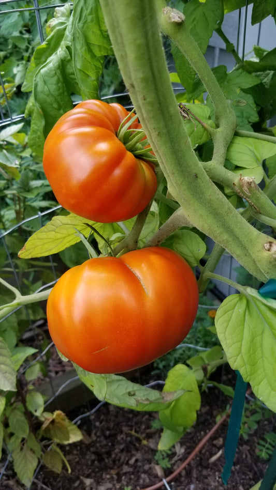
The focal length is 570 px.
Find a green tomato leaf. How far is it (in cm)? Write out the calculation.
Pixel: (51, 81)
Edge pixels: (36, 152), (66, 4)
Size in the image = sqrt((66 - 36)**2 + (152 - 4)**2) = 151 px
True size ~ 11.7 cm
Depth = focal length * true size / size in the image = 570 * 11.7 / 151 = 44.2 cm
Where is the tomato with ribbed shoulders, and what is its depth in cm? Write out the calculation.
Pixel: (123, 309)
Edge pixels: (51, 335), (195, 281)
Size in the image = sqrt((195 - 51)**2 + (335 - 281)**2) = 154 px
True size ~ 9.7 cm
Depth = focal length * true size / size in the image = 570 * 9.7 / 154 = 35.9 cm
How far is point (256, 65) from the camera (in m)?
0.47
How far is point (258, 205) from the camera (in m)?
0.34
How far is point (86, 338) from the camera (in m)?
0.35
